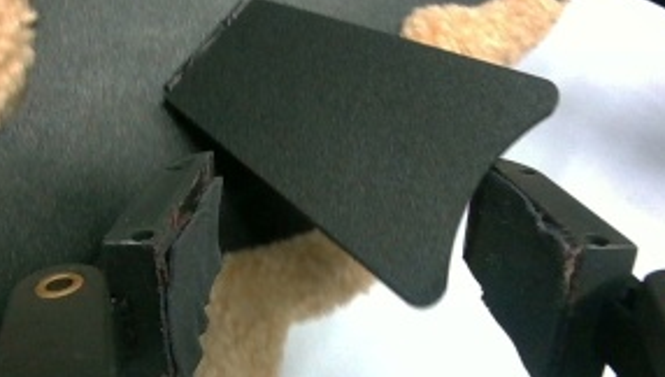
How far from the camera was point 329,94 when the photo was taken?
0.136m

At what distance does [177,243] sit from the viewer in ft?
0.253

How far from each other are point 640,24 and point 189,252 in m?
0.471

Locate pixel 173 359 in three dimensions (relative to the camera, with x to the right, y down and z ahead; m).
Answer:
(-0.025, 0.027, 0.078)

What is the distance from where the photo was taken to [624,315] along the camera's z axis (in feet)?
0.239

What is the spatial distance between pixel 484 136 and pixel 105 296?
0.073 meters

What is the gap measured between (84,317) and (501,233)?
2.74 inches

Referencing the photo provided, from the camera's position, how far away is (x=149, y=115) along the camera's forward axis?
0.147m

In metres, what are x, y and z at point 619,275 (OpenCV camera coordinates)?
(0.041, 0.012, 0.075)

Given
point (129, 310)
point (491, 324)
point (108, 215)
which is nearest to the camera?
point (129, 310)

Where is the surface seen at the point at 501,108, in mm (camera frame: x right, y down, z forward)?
(37, -18, 113)

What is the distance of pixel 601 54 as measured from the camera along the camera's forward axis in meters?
0.375

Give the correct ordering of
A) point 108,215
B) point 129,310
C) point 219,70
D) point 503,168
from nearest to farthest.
point 129,310, point 503,168, point 108,215, point 219,70

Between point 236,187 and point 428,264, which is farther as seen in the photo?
point 236,187

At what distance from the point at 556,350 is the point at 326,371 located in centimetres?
10.2

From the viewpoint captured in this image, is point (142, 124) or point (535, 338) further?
point (142, 124)

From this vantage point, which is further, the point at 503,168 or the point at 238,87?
the point at 238,87

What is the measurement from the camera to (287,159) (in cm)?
12.9

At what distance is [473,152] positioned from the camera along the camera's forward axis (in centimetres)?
9.7

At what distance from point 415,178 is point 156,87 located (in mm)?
88

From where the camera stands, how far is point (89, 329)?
2.35 inches

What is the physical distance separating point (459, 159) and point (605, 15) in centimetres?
40.9

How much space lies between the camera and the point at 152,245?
70 millimetres
